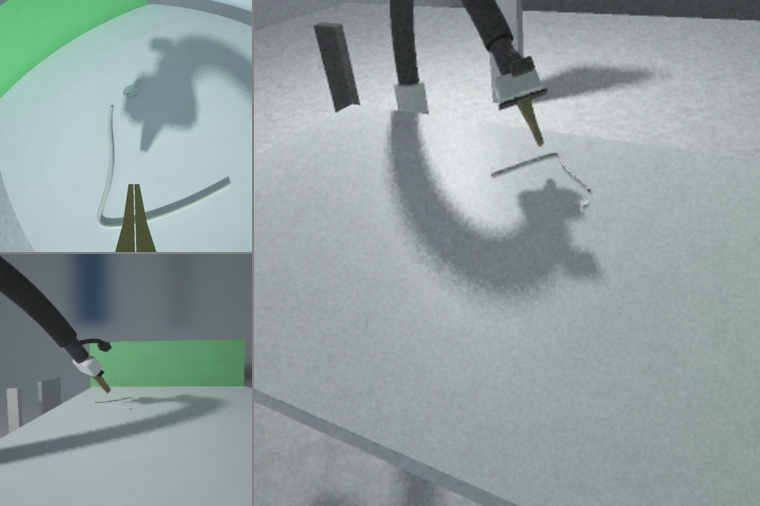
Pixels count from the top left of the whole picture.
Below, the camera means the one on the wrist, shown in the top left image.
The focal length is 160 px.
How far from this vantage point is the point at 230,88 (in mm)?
227

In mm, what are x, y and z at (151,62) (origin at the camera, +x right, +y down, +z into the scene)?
(54, -133, 305)

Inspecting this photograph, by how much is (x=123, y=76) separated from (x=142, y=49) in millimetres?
111

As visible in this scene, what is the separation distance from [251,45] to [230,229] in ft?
1.475

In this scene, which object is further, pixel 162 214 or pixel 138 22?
pixel 138 22

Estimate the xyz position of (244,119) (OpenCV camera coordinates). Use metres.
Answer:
(0.181, -0.010, 0.189)

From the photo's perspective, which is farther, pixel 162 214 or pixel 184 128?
pixel 184 128

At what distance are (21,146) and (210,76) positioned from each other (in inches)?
15.16

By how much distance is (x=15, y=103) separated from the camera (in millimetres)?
349

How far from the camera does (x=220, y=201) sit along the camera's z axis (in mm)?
142

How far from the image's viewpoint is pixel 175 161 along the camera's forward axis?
0.603 ft

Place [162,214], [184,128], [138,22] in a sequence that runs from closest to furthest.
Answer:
[162,214] < [184,128] < [138,22]

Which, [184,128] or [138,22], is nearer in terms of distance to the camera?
[184,128]

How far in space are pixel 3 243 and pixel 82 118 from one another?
134.4cm

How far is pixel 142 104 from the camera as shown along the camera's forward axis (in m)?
0.246

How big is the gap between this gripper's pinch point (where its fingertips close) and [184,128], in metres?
0.119

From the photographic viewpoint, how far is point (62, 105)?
29.0 centimetres

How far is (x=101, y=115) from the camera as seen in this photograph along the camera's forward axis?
252mm

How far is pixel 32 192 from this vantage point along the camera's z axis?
0.198 m

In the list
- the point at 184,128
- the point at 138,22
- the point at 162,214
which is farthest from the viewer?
the point at 138,22

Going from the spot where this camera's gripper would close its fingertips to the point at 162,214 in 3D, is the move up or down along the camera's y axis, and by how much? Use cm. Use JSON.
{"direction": "down", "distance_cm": 3.7}

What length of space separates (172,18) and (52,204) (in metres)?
0.623

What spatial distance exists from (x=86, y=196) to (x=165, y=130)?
137mm

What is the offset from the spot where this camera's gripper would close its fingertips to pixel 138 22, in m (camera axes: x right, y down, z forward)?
(0.033, -0.423, 0.333)

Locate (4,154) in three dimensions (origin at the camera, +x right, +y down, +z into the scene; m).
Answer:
(-0.259, 0.059, 0.257)

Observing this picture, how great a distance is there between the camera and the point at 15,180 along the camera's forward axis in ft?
0.709
